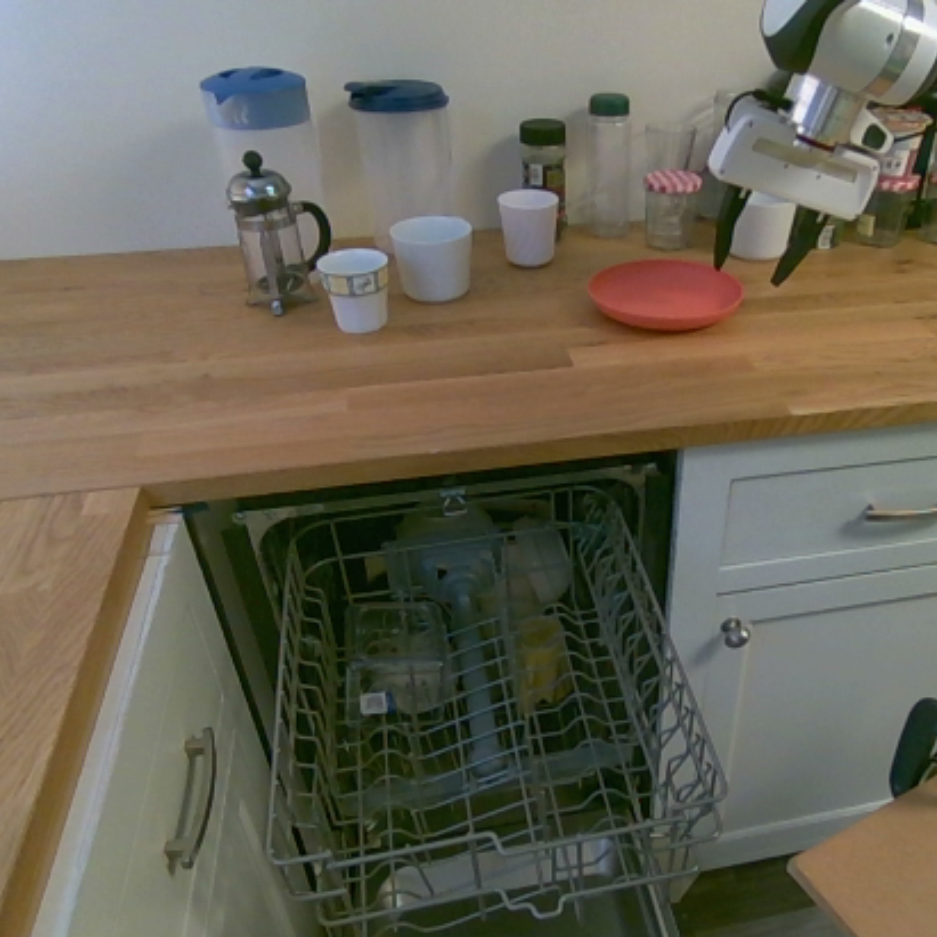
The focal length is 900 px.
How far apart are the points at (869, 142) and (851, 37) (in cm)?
18.1
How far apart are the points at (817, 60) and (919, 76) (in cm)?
10.2
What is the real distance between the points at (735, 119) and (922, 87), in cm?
19.2
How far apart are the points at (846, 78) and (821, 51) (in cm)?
4.3
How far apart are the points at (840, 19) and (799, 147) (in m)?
0.191
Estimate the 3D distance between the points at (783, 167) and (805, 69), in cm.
14.8
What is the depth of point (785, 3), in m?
0.815
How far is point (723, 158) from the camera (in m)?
0.976
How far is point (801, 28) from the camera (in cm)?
81.0
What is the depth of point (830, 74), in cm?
85.4
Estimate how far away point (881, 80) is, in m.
0.855
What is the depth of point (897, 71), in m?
0.846
